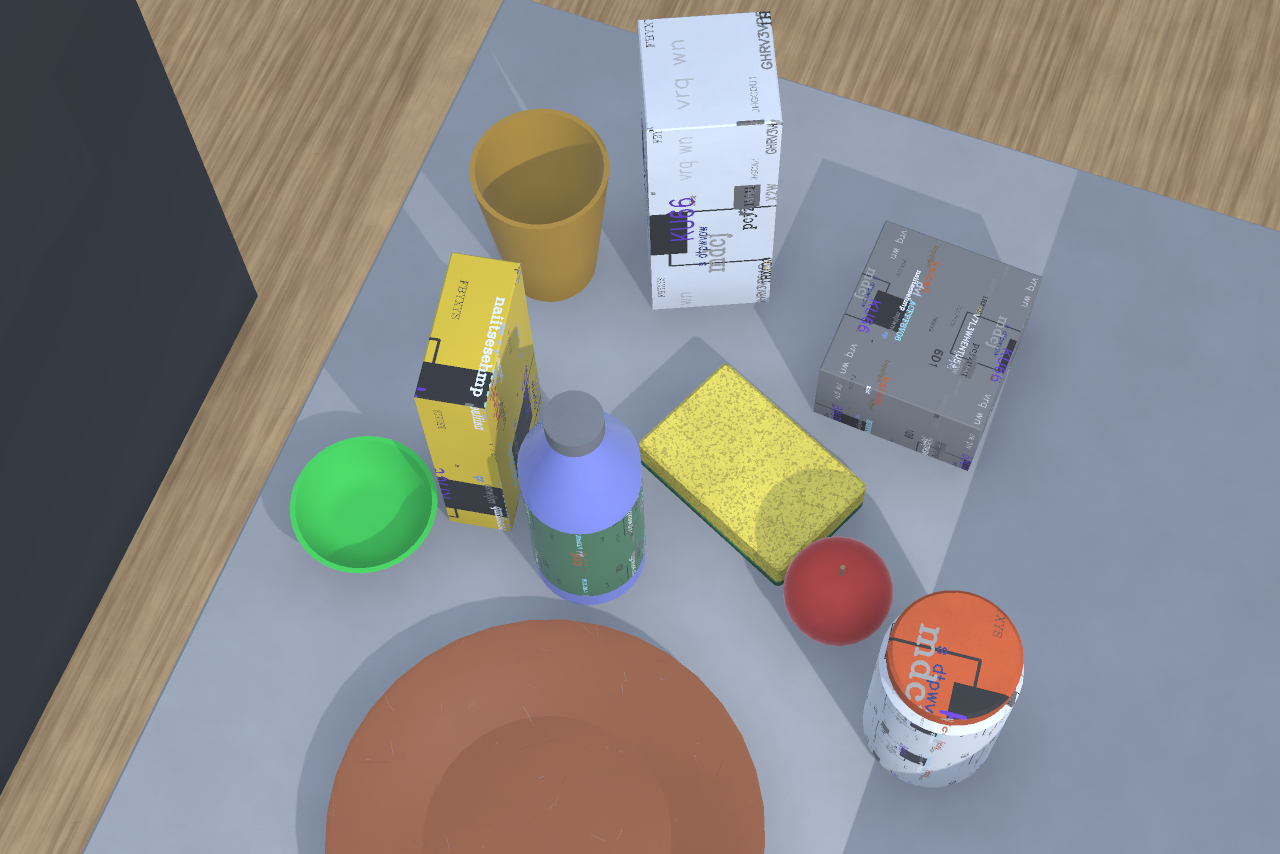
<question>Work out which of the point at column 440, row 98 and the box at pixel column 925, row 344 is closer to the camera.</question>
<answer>the box at pixel column 925, row 344</answer>
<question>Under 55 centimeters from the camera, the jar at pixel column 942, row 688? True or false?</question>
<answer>false</answer>
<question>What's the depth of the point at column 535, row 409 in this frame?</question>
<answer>about 117.8 centimeters</answer>
